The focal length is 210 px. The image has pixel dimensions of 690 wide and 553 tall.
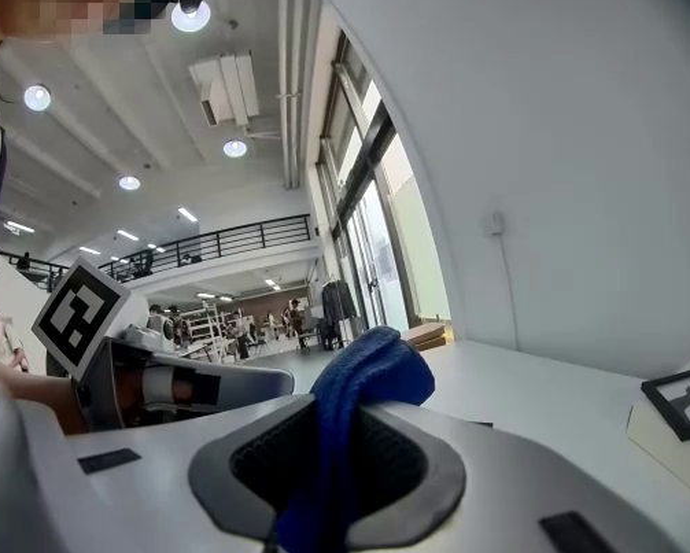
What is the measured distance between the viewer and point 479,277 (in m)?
0.855

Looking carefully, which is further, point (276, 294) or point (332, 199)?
point (276, 294)

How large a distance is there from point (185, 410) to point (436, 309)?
186.1cm

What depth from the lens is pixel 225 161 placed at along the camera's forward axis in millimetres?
4421

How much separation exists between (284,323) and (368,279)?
277.6 cm

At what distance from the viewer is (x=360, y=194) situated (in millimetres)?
2876

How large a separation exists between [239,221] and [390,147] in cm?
422.2

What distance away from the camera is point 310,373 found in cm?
305.0

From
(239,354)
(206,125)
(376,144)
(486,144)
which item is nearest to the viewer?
(486,144)

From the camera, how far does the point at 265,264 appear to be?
475.3 centimetres

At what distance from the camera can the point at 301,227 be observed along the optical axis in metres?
5.172

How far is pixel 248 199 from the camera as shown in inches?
192.07

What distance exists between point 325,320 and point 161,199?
5.108 metres

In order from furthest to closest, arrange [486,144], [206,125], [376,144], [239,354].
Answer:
1. [239,354]
2. [206,125]
3. [376,144]
4. [486,144]

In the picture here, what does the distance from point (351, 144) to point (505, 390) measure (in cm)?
362.9

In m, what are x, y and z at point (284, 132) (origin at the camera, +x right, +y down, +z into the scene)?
(-1.213, -3.035, 3.801)

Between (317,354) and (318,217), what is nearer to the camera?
(317,354)

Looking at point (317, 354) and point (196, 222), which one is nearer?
point (317, 354)

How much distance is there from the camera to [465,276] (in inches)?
36.93

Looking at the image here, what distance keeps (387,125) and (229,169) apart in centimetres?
460.5

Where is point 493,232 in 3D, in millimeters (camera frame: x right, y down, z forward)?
(590, -182, 736)

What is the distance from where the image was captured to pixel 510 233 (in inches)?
26.37

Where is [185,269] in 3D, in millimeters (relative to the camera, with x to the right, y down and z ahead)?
(-3820, -224, 4226)
